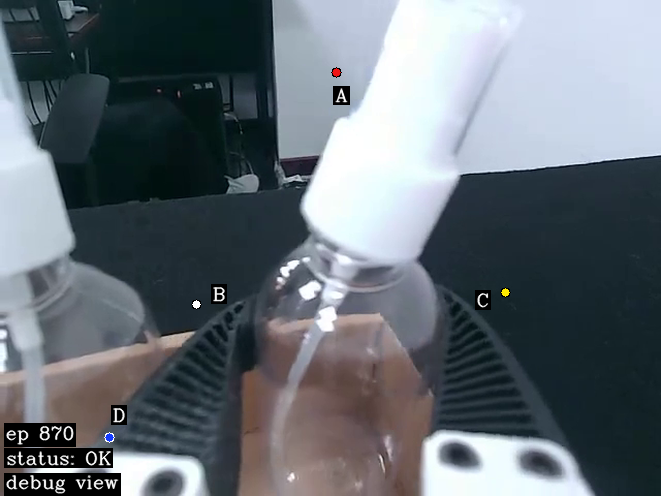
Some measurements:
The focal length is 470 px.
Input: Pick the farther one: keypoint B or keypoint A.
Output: Keypoint A, it's more distant.
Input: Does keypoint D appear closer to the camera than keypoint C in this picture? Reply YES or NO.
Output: YES
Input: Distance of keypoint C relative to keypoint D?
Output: Straight line: 19.5 cm.
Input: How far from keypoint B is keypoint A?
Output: The distance is about 136.0 cm.
